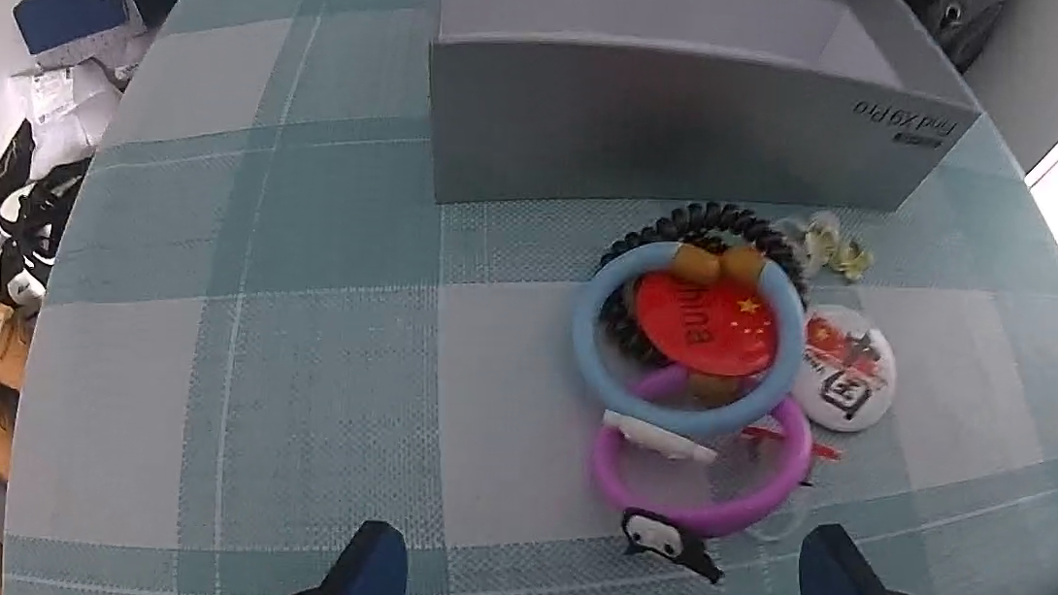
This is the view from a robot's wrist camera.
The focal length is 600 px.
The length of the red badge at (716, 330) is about 37 millimetres.
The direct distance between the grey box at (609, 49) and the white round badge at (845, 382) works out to 118 millimetres.
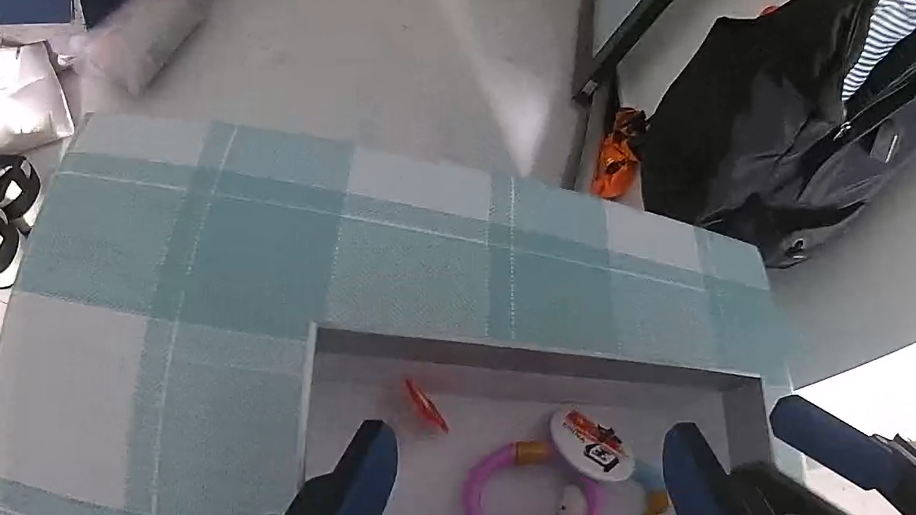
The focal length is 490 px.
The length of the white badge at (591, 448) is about 40 millimetres.
